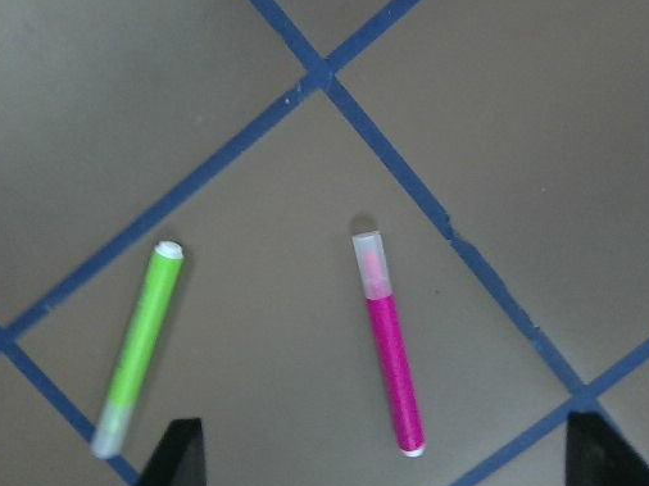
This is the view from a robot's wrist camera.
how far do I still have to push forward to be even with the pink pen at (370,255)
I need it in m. 0.163
